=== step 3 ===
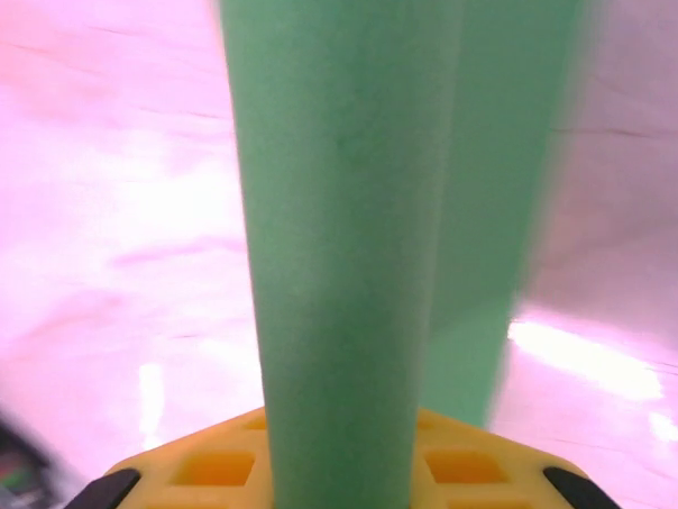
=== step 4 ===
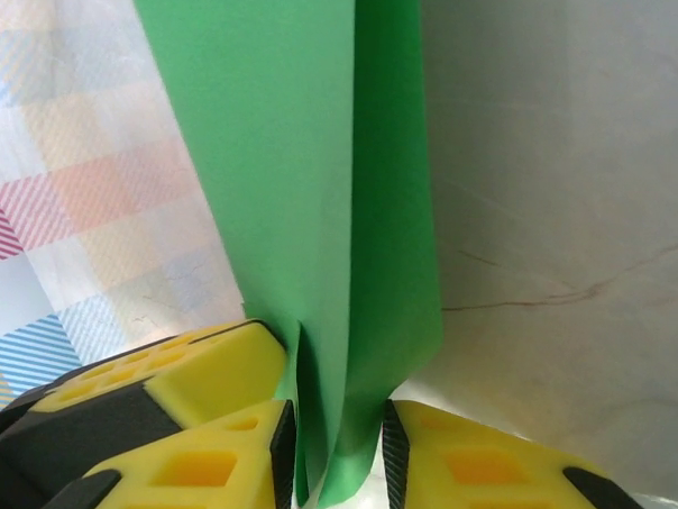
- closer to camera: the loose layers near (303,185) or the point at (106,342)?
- The loose layers near (303,185).
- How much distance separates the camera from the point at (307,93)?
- 8.2 centimeters.
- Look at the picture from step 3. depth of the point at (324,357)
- 4.6 centimeters.
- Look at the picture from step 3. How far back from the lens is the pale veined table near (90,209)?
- 18.4 centimeters.
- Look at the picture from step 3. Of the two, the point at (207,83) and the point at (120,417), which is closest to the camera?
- The point at (207,83).
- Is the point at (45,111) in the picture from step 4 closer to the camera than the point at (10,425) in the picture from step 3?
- Yes.
